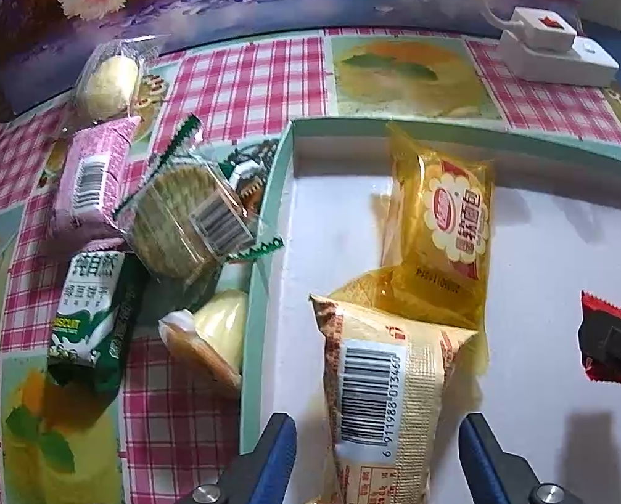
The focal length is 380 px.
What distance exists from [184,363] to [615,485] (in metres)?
0.231

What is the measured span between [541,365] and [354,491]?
117 millimetres

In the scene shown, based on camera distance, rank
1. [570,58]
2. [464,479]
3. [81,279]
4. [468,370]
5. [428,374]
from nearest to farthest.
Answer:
[428,374] < [464,479] < [468,370] < [81,279] < [570,58]

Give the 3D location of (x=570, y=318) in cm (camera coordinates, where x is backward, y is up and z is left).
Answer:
(-16.5, -3.1, -13.8)

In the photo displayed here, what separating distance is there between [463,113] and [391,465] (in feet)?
0.744

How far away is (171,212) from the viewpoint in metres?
0.162

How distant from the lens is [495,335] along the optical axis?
0.544 ft

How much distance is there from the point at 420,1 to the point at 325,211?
0.747 feet

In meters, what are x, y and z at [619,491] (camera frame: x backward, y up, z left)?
(-0.118, -0.120, -0.160)

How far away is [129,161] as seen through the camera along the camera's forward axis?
0.803 ft

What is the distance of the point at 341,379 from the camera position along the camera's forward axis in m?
0.119

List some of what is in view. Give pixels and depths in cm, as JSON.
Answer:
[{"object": "green biscuit packet", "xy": [90, 321], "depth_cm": 16.6}, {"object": "beige barcoded snack packet", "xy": [383, 414], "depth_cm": 11.2}, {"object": "yellow bread packet", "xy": [441, 229], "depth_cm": 14.6}, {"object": "pale bun", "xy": [210, 334], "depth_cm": 14.5}, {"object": "pink packet", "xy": [90, 180], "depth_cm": 19.8}, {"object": "white power strip", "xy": [555, 50], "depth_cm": 23.3}]

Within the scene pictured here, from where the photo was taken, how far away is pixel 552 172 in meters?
0.201

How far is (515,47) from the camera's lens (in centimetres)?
24.9

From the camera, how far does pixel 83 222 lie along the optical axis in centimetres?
19.3

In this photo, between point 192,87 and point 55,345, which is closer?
point 55,345

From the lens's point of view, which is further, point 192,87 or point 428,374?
point 192,87

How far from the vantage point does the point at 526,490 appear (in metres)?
0.060
